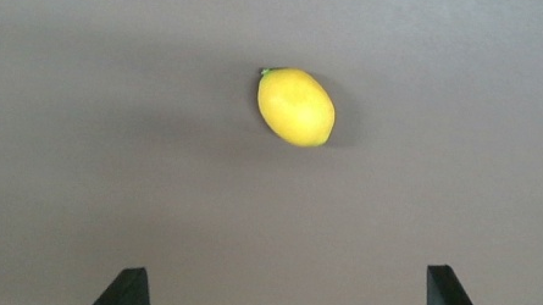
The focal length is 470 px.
the lemon forward distance from tips along the approach axis = 10.6 inches
